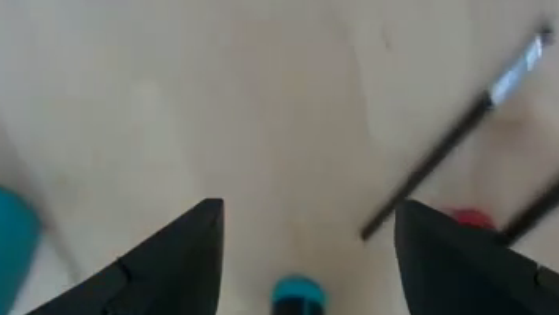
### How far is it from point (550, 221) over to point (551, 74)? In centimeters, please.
8.6

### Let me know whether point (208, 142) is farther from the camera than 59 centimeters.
no

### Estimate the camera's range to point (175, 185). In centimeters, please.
27.7

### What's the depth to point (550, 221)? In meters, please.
0.267

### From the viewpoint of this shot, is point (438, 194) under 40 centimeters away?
yes

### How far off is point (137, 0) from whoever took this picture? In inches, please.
8.5

